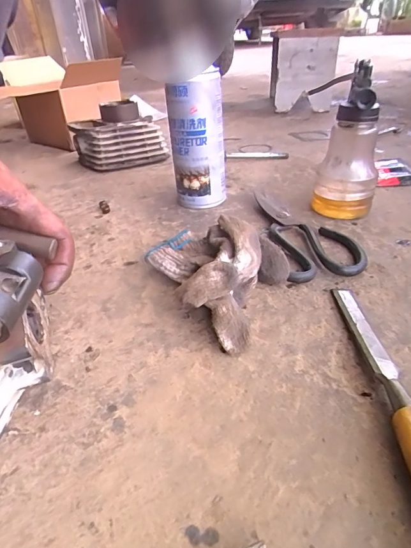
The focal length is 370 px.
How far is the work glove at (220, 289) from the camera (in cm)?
31.7
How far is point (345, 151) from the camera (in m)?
0.396
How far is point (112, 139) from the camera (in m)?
0.620
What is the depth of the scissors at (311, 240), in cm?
41.4
